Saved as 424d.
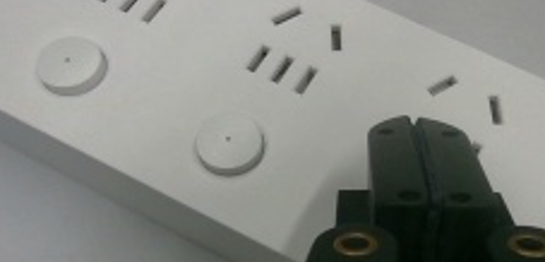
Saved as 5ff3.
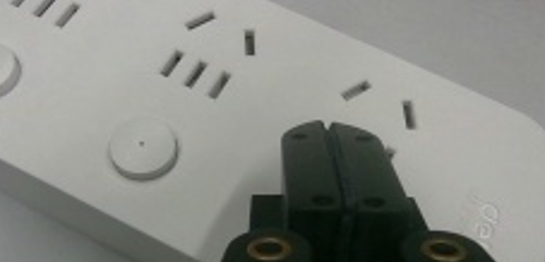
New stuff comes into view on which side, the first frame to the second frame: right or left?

Right.

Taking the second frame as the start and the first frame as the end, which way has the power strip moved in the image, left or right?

Right.

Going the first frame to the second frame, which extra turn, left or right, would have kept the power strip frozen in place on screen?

Left.

